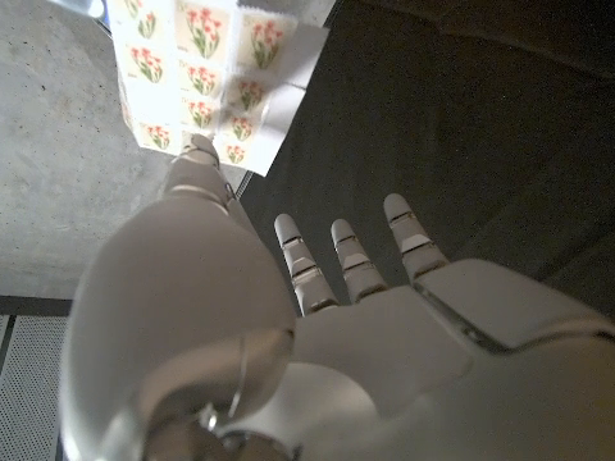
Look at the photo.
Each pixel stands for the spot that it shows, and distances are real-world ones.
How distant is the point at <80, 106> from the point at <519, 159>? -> 102.3 centimeters.
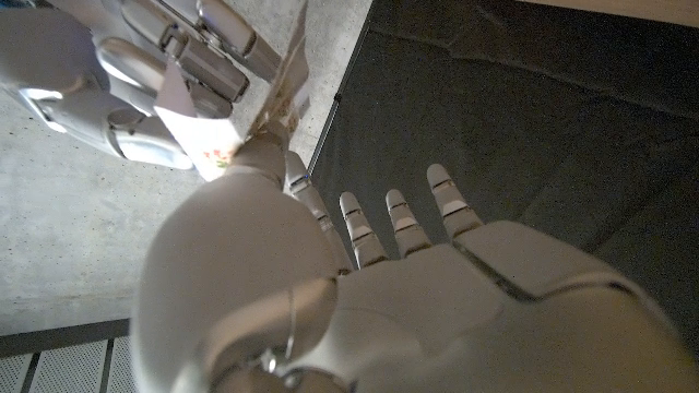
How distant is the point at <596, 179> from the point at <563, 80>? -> 15.2 centimeters.
